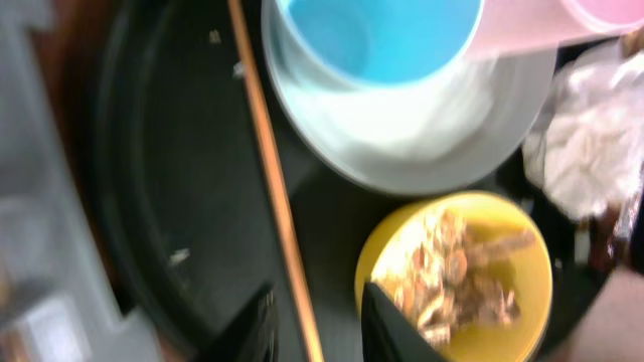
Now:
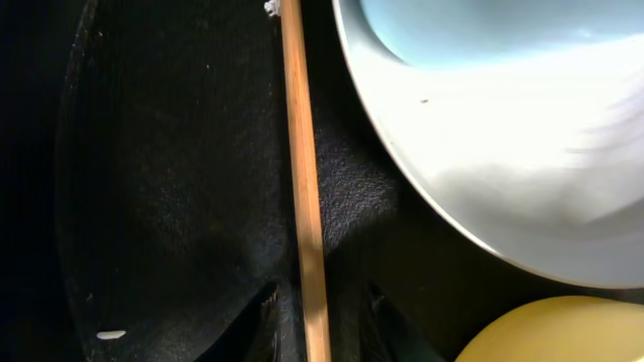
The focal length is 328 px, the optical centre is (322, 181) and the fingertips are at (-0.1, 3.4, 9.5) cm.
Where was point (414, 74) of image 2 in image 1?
[313, 96]
